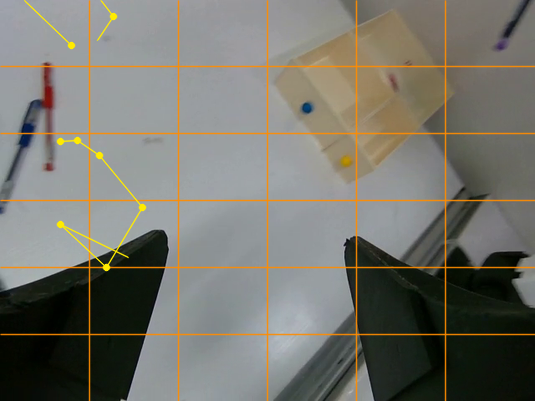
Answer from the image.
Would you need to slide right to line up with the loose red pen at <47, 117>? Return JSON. {"estimate": false}
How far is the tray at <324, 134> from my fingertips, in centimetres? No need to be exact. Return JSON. {"estimate_cm": 45}
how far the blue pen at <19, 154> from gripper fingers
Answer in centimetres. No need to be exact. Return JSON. {"estimate_cm": 38}
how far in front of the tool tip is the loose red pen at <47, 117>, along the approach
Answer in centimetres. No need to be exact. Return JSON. {"estimate_cm": 26}
